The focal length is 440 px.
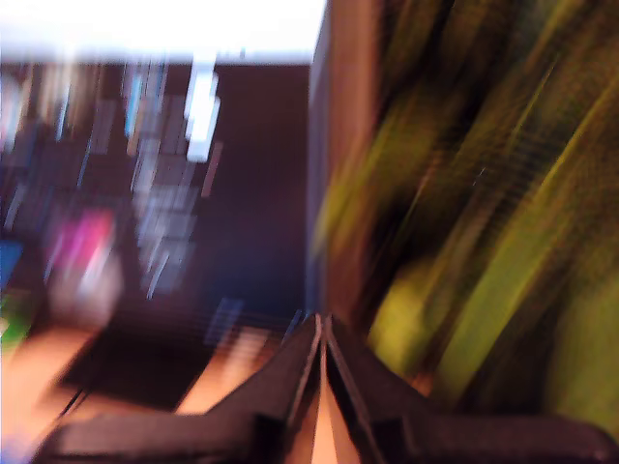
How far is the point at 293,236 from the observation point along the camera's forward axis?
0.425 meters

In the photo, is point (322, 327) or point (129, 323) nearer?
point (322, 327)

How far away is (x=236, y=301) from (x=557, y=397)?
1.015 ft

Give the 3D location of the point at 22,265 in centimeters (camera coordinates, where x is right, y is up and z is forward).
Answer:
(-35.2, -4.0, 53.2)

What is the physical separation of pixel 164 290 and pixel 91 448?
0.456 metres

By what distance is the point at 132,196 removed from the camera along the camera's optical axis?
1.514 feet

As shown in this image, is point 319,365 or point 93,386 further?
point 93,386

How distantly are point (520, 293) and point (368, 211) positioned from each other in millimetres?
158

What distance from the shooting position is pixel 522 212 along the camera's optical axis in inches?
15.14

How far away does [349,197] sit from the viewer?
422 mm

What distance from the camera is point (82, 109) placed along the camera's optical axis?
446 mm

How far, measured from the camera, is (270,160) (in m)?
0.408

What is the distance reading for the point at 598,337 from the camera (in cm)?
34.9

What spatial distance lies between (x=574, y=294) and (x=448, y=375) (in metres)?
0.126

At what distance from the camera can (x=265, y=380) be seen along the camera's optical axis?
0.090 m

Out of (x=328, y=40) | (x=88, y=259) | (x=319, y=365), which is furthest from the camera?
(x=88, y=259)

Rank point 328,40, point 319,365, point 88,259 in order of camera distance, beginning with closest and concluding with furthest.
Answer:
point 319,365 → point 328,40 → point 88,259

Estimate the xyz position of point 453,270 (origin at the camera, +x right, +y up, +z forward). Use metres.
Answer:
(0.131, -0.036, 0.418)

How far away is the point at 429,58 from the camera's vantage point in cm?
43.8

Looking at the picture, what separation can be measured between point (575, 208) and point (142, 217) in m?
0.407

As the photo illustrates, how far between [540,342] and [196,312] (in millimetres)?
337

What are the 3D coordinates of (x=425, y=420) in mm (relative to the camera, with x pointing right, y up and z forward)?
(14, -24, 57)

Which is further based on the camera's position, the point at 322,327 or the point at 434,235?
the point at 434,235
